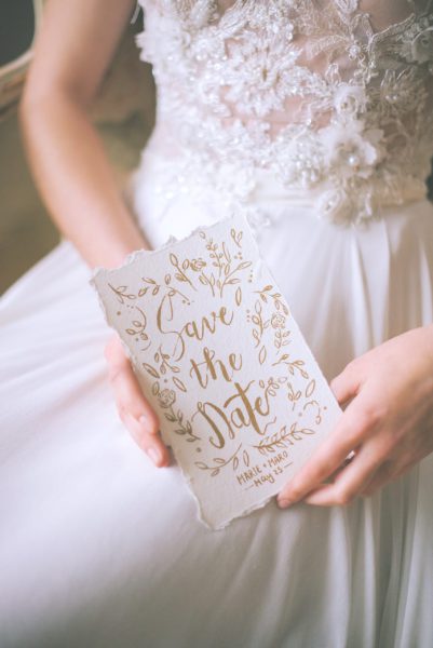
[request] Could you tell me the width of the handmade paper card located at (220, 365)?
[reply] 0.103 m
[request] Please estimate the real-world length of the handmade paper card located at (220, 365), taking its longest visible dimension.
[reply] 0.170 m
